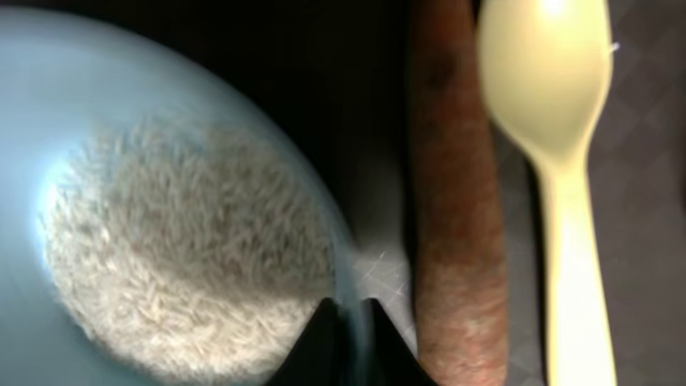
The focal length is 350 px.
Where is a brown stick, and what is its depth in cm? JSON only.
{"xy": [461, 305], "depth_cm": 9.0}
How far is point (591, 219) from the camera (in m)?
0.108
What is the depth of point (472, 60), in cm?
8.2
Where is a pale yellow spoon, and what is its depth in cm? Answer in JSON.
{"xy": [543, 36], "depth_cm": 8.4}
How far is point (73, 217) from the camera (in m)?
0.107
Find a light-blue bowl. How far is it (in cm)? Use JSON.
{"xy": [87, 74], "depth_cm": 9.3}
